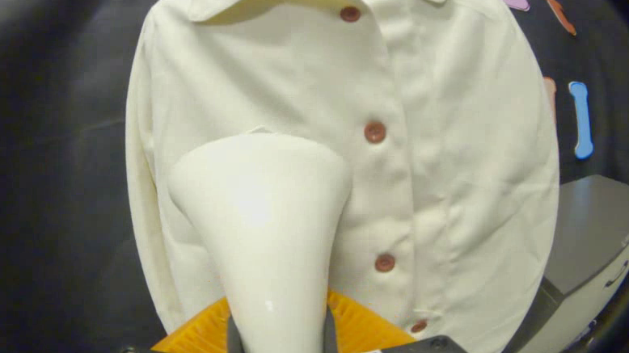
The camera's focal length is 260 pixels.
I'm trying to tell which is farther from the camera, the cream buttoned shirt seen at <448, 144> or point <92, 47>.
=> Point <92, 47> lies farther out.
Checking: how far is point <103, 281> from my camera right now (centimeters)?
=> It's about 30.5 centimeters away.
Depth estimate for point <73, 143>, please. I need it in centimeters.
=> About 29.2 centimeters.
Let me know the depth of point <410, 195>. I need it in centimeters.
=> Somewhere near 17.6 centimeters.
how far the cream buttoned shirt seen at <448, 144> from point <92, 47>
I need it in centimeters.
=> Straight line: 58.3 centimeters.
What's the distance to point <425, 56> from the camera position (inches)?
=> Looks like 6.5 inches.
